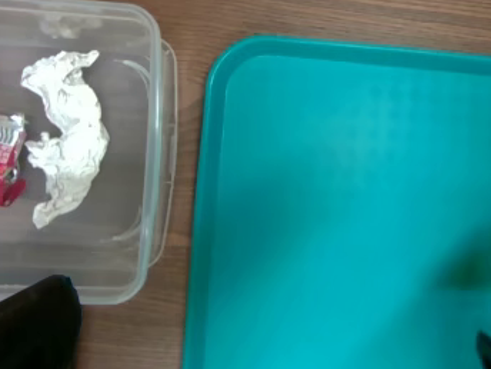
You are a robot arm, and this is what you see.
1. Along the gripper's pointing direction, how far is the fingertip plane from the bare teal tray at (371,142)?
28.8 cm
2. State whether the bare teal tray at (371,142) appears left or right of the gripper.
right
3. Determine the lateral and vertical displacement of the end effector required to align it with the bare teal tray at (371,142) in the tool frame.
right: 6.0 cm; down: 10.8 cm
